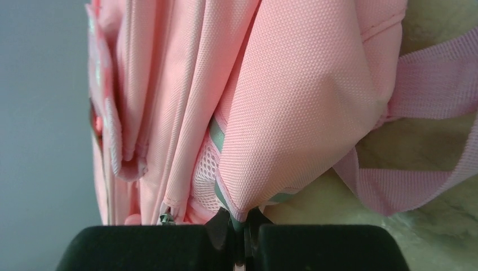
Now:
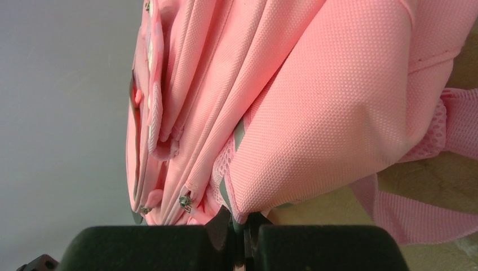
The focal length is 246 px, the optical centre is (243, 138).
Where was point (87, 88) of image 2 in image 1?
[43, 112]
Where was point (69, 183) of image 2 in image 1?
[31, 216]
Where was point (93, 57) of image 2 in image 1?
[46, 79]
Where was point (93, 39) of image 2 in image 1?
[44, 61]
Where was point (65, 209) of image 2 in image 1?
[29, 244]
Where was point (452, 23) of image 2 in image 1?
out of view
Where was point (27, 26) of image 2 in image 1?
out of view
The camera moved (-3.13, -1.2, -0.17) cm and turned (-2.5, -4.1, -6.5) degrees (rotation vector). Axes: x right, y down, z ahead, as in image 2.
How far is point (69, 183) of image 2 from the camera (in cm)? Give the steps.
Match in image 1: (31, 216)
Lens distortion: small
With the camera's turn undone = (31, 216) rotated by (2.5, 4.1, 6.5) degrees = (56, 179)
Disparity in x = 56 - 69 = -13 px
Pixels from centre = 56 - 243 = -187 px
Depth = (focal length × move right - pixels from centre × move ahead) / disparity = (246 × (-3.13) - (-187) × (-0.17)) / (-13) = (-769.98 - 31.79) / (-13) = -801.77 / (-13) = 61.7 cm
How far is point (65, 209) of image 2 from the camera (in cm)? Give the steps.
Match in image 1: (29, 244)
Lens distortion: small
With the camera's turn undone = (29, 244) rotated by (2.5, 4.1, 6.5) degrees = (52, 204)
Disparity in x = 52 - 65 = -13 px
Pixels from centre = 52 - 243 = -191 px
Depth = (focal length × move right - pixels from centre × move ahead) / disparity = (246 × (-3.13) - (-191) × (-0.17)) / (-13) = (-769.98 - 32.47) / (-13) = -802.45 / (-13) = 61.7 cm
